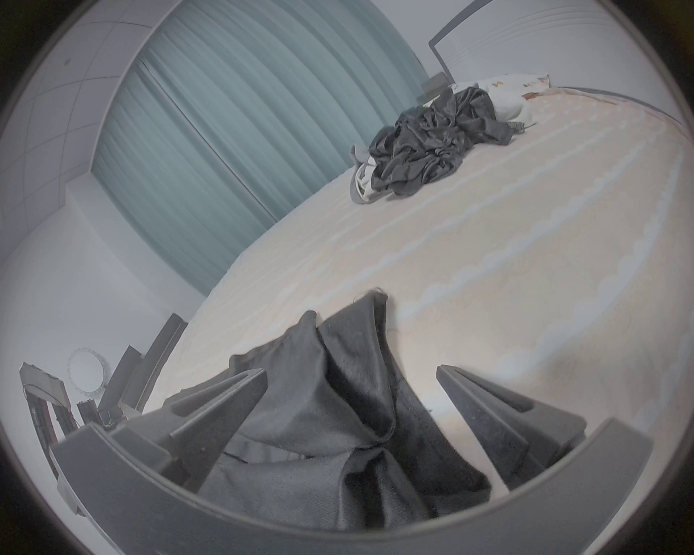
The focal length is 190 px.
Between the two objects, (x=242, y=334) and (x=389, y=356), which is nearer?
(x=389, y=356)

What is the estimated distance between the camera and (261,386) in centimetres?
8.2

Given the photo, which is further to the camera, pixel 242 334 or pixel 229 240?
pixel 229 240

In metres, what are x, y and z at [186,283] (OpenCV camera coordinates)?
(-2.130, 0.072, 2.012)

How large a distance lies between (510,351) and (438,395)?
0.167 ft

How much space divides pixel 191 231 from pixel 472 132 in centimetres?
233.4

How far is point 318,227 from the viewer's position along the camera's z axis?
0.48 metres

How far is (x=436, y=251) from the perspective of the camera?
17.6 centimetres

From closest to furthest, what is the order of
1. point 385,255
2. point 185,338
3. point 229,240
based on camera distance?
point 385,255, point 185,338, point 229,240

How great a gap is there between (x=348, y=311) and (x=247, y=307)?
329mm

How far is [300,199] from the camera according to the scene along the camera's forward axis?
1.51 metres

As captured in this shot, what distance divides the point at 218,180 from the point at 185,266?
4.070 feet

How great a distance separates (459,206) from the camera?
0.652 ft

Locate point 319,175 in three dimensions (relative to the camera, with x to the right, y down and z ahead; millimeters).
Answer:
(-223, -823, 1391)

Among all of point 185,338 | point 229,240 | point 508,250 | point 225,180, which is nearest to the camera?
point 508,250

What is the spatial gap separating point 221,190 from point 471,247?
1925 millimetres

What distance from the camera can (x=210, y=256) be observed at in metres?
1.82

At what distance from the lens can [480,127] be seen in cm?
24.2

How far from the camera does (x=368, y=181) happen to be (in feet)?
1.17

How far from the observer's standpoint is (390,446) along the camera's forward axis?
3.24 inches

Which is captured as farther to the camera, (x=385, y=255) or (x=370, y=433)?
(x=385, y=255)

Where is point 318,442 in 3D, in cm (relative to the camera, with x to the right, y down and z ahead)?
(-2.0, 11.3, 10.2)

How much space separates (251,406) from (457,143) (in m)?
0.44
